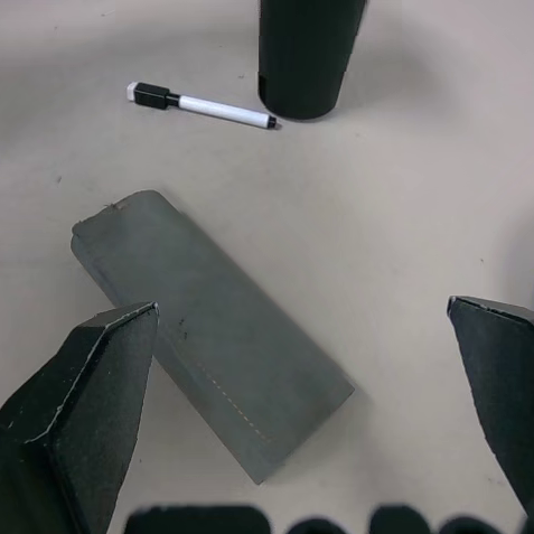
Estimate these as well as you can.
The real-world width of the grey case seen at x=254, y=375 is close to 5.7cm.
